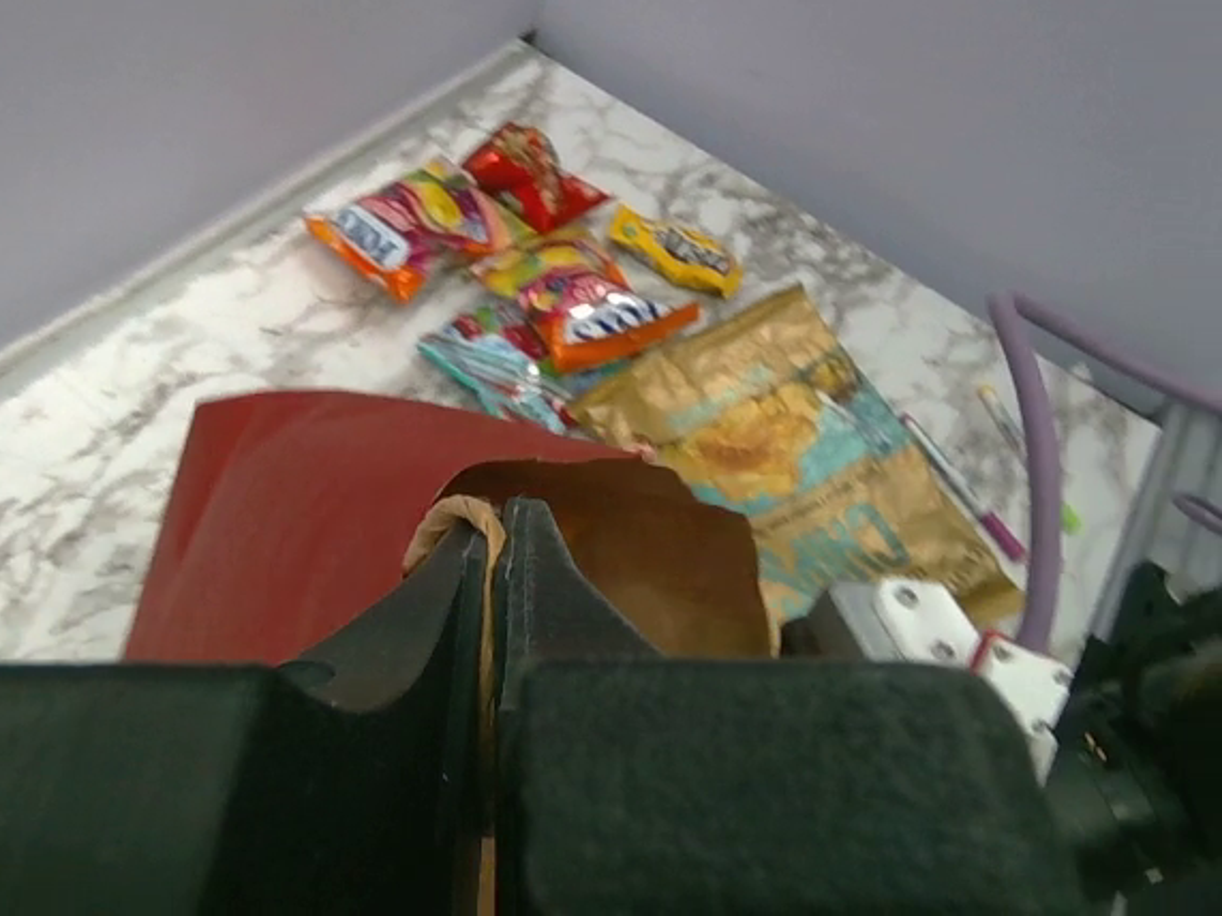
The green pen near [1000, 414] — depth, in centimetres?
71.3

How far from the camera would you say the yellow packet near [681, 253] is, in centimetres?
73.2

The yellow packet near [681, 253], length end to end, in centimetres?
12.5

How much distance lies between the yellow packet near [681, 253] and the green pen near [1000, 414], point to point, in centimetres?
30.5

